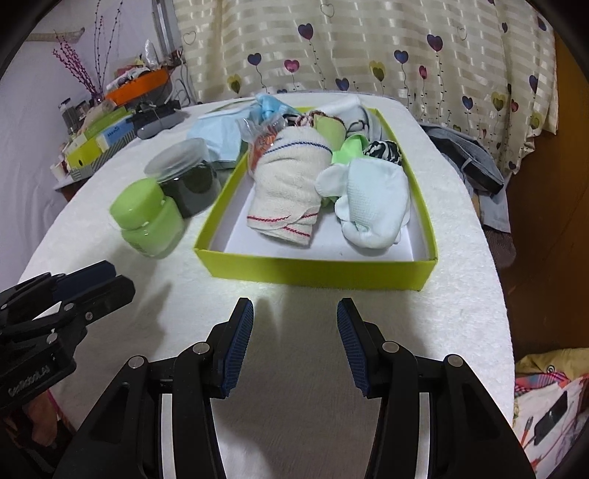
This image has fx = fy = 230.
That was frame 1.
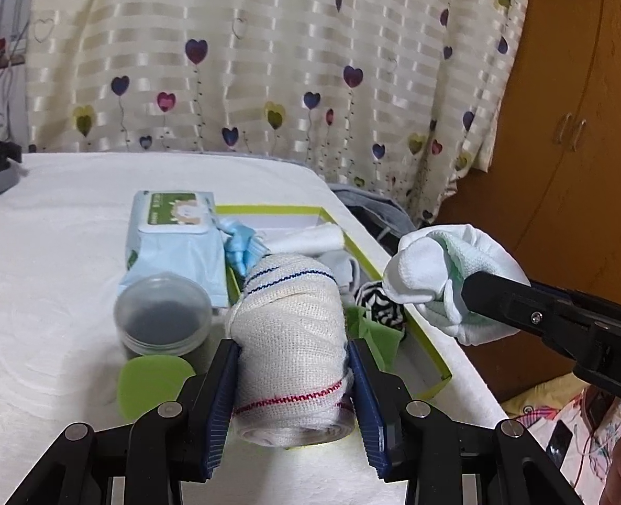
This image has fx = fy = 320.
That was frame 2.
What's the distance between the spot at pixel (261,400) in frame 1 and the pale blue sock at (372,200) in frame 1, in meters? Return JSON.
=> {"result_m": 0.133}
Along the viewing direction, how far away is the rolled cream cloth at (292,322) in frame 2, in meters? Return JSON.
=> {"result_m": 0.106}
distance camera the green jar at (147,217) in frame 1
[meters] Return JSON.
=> {"result_m": 0.152}
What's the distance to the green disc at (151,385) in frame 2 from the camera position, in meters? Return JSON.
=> {"result_m": 0.150}
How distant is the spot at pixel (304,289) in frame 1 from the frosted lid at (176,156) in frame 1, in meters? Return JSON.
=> {"result_m": 0.172}
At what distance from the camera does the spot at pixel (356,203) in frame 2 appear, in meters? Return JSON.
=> {"result_m": 0.814}
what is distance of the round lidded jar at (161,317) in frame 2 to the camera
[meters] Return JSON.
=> {"result_m": 0.194}
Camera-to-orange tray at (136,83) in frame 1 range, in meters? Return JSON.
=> {"result_m": 0.523}
